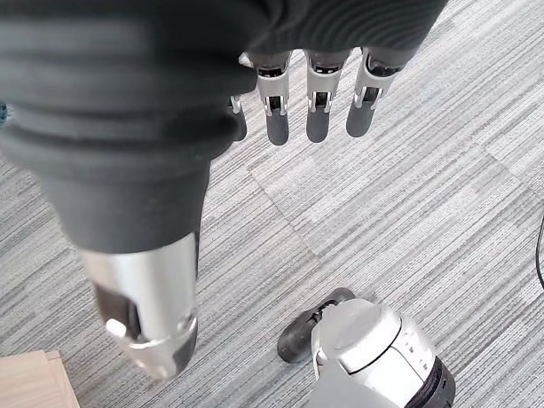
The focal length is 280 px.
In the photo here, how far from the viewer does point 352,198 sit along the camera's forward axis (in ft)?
2.013

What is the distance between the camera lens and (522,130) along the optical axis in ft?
2.113

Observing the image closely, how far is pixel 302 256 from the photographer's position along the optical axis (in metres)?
0.581

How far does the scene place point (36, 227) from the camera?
0.613 m

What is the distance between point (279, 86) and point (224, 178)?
50.1 centimetres

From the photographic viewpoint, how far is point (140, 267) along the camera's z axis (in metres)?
0.068

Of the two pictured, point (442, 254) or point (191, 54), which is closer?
point (191, 54)

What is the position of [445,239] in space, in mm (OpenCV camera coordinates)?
(353, 74, 583)

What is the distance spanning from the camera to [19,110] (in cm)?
5.0

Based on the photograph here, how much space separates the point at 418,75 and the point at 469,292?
49.6 centimetres

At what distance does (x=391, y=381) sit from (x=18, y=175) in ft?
2.781

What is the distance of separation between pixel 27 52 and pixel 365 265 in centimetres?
59.6

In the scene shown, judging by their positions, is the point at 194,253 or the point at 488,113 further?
the point at 488,113

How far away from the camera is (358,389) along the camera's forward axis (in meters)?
0.224

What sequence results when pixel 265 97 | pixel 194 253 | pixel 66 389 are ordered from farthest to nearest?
pixel 66 389, pixel 265 97, pixel 194 253

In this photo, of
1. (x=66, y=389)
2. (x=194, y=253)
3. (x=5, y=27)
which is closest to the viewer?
(x=5, y=27)

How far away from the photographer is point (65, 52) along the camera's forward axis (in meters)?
0.043

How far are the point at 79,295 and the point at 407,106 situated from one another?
83.1 cm

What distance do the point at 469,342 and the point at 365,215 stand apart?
30.2 cm

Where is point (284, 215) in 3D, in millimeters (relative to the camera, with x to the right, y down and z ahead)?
(27, 27, 607)

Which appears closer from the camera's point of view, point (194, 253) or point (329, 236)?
point (194, 253)

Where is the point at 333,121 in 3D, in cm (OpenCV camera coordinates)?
(14.2, -19.0, 66.8)

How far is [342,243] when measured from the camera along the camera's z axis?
587 mm
